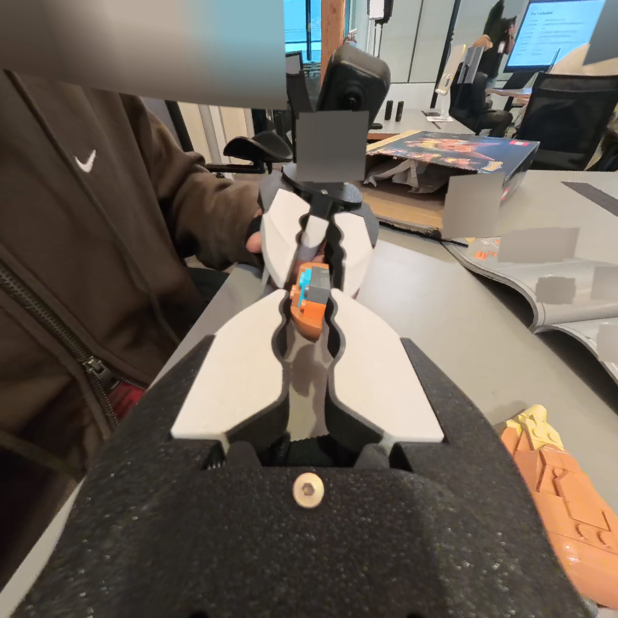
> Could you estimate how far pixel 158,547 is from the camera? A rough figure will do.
4 cm
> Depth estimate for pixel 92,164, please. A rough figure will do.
21 cm
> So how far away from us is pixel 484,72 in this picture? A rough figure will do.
314 cm
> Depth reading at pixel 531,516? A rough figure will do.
5 cm
